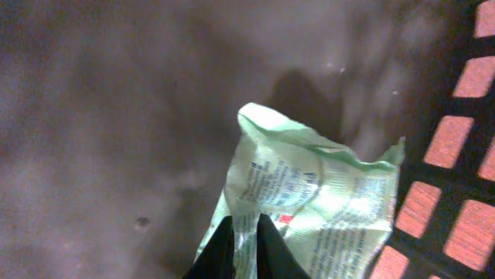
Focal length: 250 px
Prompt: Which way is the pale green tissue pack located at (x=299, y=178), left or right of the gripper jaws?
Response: Confirmed: right.

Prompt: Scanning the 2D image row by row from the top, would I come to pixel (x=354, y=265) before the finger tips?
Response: No.

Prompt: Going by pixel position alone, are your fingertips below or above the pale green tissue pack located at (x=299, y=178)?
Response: In the picture, the fingertips are below the pale green tissue pack located at (x=299, y=178).

